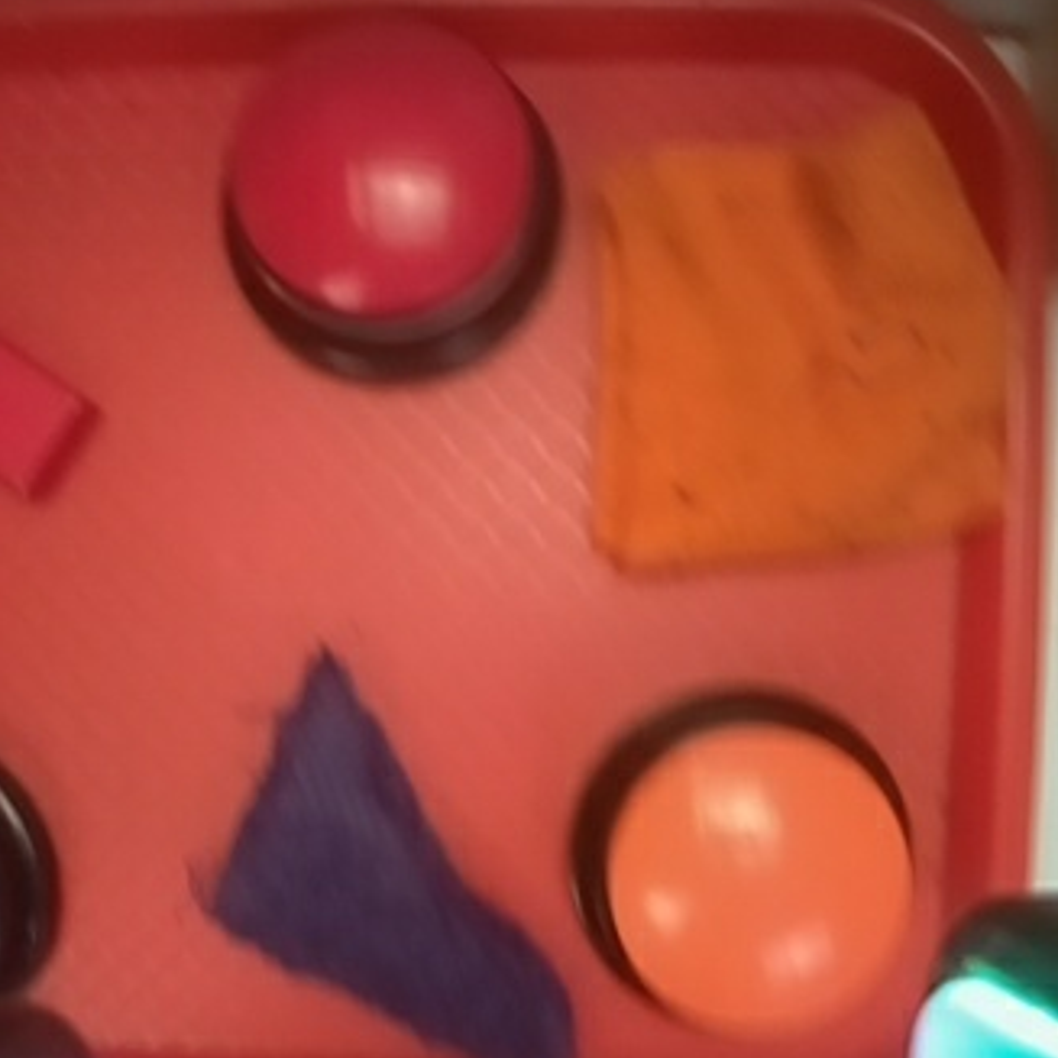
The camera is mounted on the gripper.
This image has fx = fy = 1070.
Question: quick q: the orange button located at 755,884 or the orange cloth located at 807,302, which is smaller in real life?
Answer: orange button

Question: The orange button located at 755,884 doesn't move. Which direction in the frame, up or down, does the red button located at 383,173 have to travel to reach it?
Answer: down

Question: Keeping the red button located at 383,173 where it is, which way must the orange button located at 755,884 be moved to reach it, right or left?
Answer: left

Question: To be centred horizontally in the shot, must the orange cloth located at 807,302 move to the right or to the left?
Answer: left

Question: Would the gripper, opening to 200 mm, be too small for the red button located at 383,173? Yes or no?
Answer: No

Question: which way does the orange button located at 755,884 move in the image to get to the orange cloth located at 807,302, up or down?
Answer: up

